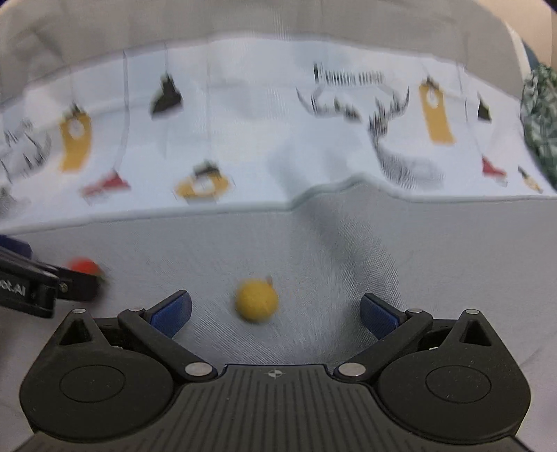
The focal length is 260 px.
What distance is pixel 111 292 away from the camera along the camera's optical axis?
0.536 ft

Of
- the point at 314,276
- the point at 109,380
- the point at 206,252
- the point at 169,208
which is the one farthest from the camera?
the point at 169,208

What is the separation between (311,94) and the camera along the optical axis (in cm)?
35.9

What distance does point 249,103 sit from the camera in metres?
0.34

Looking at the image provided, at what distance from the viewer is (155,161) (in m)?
0.31

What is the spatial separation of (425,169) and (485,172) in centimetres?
15.2

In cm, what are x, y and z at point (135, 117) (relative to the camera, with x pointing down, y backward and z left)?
(-17.7, -32.8, 21.6)

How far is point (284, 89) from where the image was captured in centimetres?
35.0

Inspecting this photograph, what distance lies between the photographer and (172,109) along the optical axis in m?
0.33

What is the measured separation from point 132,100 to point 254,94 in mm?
193

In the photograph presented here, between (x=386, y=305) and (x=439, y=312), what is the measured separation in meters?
0.07

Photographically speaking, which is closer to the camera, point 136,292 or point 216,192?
point 136,292

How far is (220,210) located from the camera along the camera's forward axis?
0.780 feet

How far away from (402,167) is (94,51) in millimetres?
500

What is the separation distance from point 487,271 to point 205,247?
24.8cm

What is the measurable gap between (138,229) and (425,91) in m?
0.48

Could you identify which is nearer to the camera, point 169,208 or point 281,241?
point 281,241

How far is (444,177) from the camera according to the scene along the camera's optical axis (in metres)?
0.30

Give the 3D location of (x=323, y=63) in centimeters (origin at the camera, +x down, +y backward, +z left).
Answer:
(-27.6, -35.4, -7.6)

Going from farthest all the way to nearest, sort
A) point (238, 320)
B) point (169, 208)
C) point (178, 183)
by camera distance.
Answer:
point (178, 183) → point (169, 208) → point (238, 320)

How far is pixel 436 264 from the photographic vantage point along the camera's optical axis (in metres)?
0.18

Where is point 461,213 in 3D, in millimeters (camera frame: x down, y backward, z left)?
(-22, -241, -209)

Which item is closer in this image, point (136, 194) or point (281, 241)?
point (281, 241)
